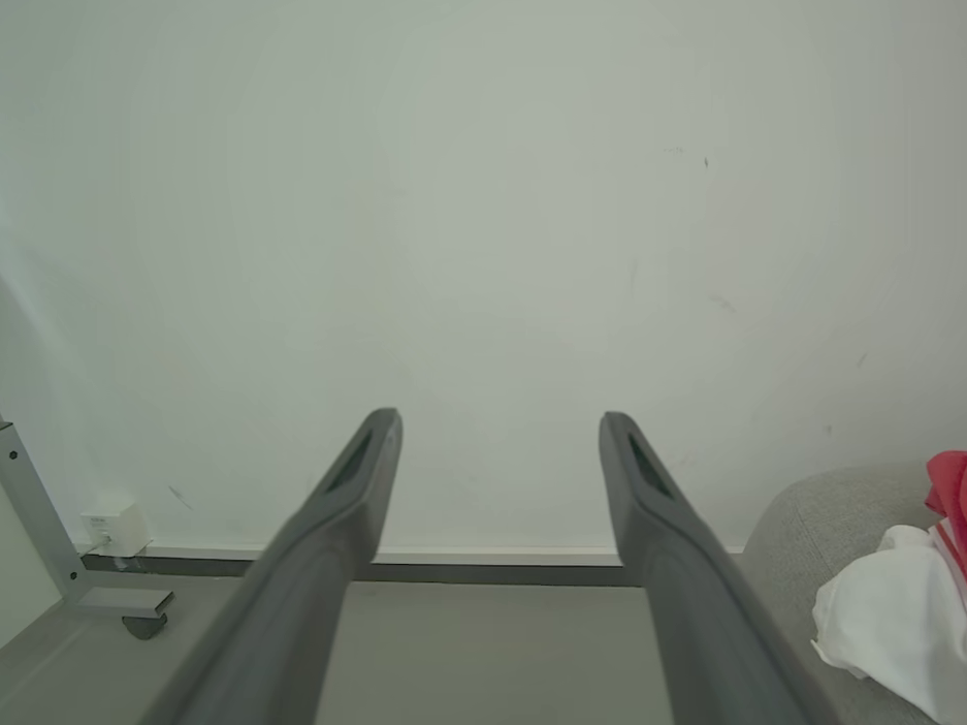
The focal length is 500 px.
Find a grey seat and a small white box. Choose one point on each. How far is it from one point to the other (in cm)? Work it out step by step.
Grey seat: pixel (826, 519), depth: about 37.5 cm
Small white box: pixel (116, 522), depth: about 85.8 cm
Offset across the image: about 93.1 cm
Depth offset = 85.8 - 37.5 = 48.3 cm
Straight-line distance = sqrt(offset across the image^2 + depth offset^2) = sqrt(93.1^2 + 48.3^2) = 104.9 cm
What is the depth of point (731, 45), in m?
0.497
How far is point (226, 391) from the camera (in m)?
0.767
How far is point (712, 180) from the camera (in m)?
0.547
